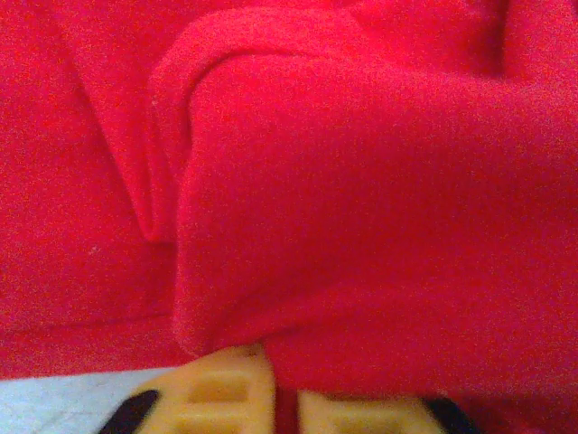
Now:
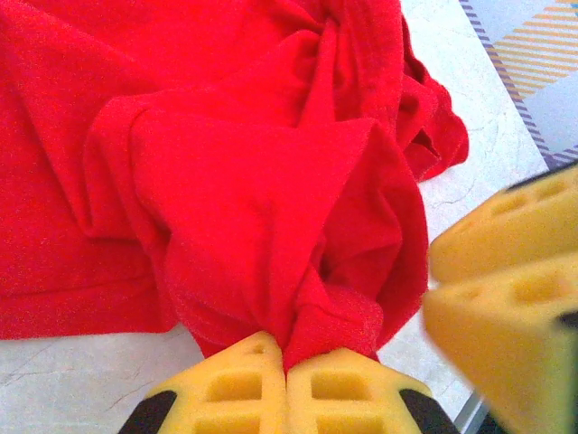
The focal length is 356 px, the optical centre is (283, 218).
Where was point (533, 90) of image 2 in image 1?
out of view
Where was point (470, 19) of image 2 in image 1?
out of view
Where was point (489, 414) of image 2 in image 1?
out of view
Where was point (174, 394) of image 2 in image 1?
on the gripper
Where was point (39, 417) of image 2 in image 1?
out of view
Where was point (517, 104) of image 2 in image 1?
out of view
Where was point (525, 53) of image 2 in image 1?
out of view
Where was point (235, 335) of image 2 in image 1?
on the gripper
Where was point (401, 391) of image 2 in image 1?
on the gripper
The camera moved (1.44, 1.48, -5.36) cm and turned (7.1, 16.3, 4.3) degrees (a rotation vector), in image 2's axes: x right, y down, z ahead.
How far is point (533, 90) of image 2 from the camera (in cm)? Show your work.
Same point in image 1: out of view, so can't triangulate
Depth by eye ≈ 47.7 cm
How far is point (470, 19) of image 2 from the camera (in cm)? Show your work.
Same point in image 1: out of view, so can't triangulate
Depth by eye ≈ 49.9 cm
